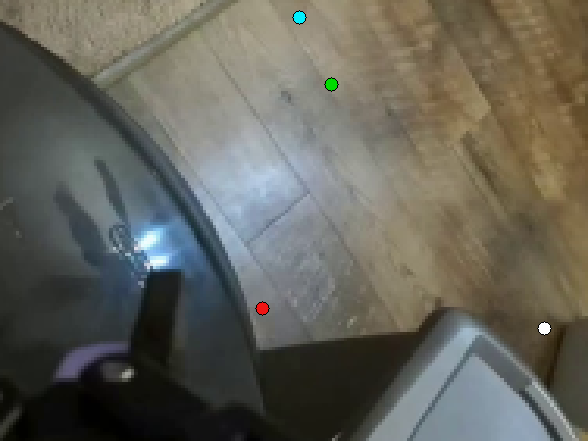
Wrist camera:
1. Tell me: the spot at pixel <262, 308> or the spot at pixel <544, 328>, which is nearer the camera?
the spot at pixel <262, 308>
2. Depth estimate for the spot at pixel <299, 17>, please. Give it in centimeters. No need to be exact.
roughly 131 centimeters
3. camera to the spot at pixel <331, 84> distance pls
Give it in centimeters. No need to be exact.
roughly 134 centimeters
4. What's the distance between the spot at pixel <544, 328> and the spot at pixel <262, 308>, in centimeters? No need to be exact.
roughly 63 centimeters
